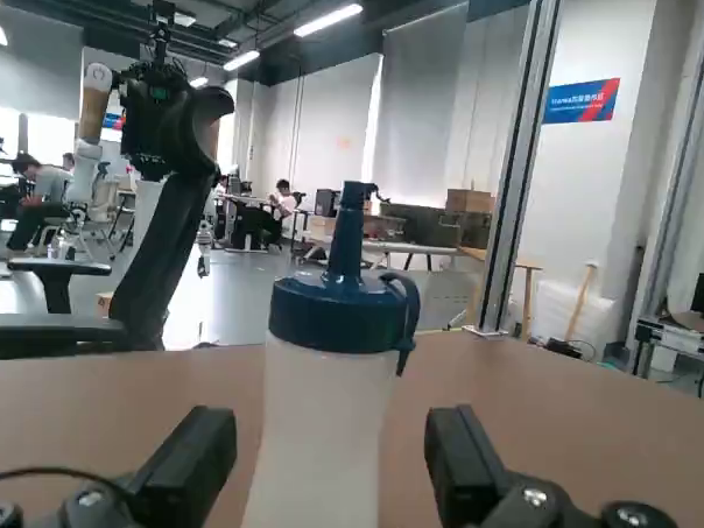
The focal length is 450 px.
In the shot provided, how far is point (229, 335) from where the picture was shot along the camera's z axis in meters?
2.802

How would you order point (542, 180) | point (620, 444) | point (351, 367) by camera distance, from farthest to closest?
point (542, 180), point (620, 444), point (351, 367)

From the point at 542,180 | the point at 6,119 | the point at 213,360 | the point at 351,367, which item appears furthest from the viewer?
the point at 6,119

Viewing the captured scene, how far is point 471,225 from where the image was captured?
9.700 ft

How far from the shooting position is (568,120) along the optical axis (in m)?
3.512

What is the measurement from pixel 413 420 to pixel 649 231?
3.777m

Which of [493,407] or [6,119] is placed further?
[6,119]

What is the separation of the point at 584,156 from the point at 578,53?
2.690 feet

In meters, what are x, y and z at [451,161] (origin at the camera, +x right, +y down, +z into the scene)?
(1.114, -1.144, 5.028)

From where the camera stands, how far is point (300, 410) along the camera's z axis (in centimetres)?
16.0

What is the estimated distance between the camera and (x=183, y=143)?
3.184 feet

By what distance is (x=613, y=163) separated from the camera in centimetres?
323.6

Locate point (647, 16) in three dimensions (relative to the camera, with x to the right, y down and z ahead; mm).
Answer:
(2036, -1703, 3063)

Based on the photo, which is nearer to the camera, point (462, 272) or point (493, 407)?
point (493, 407)

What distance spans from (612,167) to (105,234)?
5.315 metres

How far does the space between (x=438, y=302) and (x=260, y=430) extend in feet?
10.117

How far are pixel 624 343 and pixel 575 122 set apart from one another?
1806 mm

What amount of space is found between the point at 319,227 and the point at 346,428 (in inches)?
94.75

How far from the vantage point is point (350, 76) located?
627.0cm

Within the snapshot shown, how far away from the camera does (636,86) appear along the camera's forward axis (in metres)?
3.110

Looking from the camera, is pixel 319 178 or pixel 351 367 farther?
pixel 319 178

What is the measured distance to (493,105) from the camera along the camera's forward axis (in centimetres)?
459.5

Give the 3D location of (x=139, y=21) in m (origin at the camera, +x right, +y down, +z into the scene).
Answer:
(-2.934, -3.348, 6.299)
